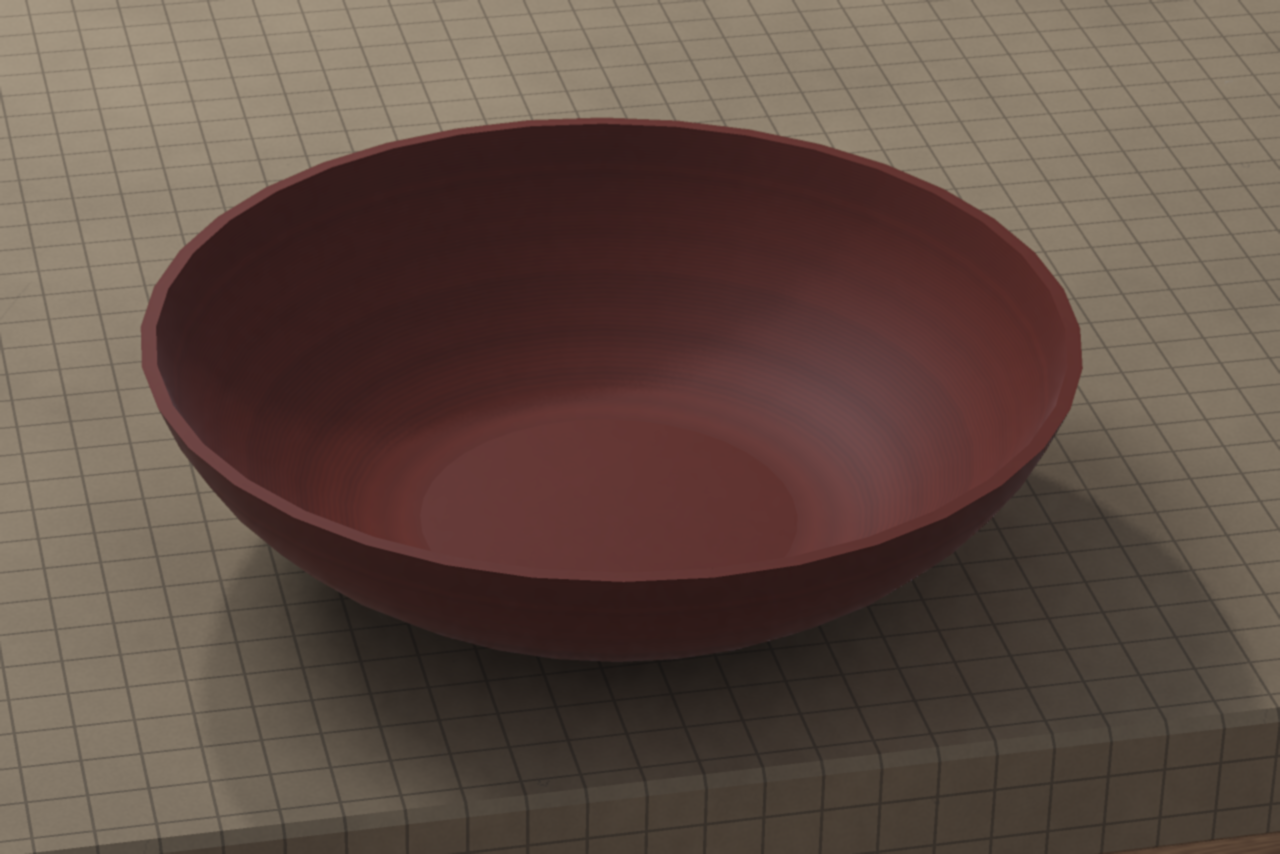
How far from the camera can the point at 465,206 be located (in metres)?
0.904

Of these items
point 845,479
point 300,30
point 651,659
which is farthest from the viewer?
point 300,30

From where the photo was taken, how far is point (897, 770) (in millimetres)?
790

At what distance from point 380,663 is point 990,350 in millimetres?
144

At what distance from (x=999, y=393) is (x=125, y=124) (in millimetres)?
260

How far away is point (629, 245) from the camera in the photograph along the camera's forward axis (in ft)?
2.979

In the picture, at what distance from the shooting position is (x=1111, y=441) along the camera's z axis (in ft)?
2.919

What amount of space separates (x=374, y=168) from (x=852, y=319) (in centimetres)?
10.6

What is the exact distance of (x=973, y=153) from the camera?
1.004m

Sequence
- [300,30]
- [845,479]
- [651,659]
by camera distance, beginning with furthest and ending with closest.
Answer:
[300,30]
[845,479]
[651,659]

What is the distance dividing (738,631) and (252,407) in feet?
0.432

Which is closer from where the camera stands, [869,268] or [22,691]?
[22,691]

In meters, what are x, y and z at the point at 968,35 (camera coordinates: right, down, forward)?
(0.083, -0.098, 1.060)

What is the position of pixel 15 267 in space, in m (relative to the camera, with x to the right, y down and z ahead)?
(-0.140, -0.036, 0.947)

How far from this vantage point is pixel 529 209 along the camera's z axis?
2.977 ft

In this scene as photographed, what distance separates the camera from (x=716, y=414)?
887 millimetres

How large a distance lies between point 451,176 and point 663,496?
92 mm

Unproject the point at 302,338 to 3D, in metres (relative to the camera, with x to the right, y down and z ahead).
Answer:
(-0.070, -0.018, 0.875)

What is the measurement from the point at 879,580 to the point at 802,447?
0.101 metres

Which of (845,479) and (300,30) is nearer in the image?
(845,479)

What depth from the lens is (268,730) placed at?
0.793m

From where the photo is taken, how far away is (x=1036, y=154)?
39.54 inches
